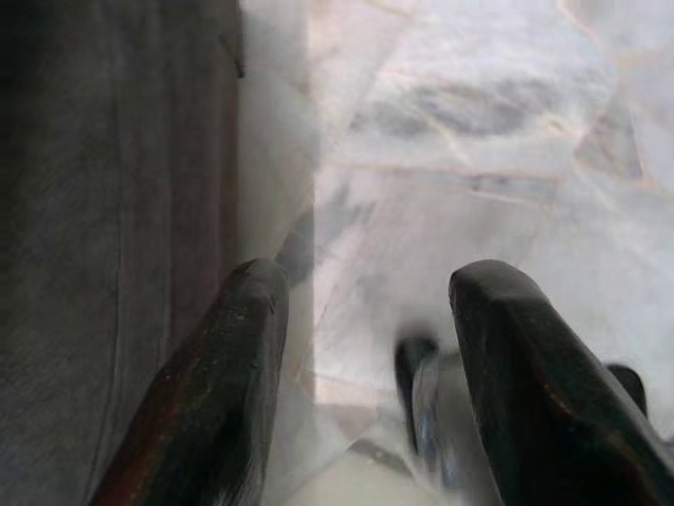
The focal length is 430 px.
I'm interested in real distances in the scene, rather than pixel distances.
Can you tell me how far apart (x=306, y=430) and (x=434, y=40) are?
65.4cm

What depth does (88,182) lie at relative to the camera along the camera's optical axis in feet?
0.922

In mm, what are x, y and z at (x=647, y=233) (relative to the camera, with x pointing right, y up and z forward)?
(446, 25, 623)

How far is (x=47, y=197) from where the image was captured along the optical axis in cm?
26.2

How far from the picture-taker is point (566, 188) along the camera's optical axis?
0.642 meters

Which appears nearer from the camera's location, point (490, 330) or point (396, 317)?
point (490, 330)

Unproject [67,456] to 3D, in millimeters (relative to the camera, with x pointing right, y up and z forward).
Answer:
(-185, -139, 286)

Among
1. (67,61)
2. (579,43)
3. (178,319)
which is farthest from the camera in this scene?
(579,43)

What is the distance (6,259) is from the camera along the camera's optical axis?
0.812ft

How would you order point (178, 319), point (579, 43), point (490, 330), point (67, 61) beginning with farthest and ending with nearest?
point (579, 43), point (178, 319), point (67, 61), point (490, 330)

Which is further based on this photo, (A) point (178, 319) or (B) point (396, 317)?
(B) point (396, 317)

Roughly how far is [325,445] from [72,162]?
1.819 feet

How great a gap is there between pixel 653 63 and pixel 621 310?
0.372 m

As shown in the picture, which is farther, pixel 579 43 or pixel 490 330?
pixel 579 43

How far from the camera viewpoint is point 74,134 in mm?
273

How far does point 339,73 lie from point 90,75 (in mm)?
486

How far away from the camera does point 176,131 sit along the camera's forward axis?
13.37 inches

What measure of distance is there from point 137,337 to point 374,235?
0.429 meters

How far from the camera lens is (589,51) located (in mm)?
654

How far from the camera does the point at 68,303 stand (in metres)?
0.276

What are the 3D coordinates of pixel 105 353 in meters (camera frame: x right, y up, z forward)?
(-0.166, -0.072, 0.298)

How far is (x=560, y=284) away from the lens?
24.91 inches

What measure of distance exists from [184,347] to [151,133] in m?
0.295
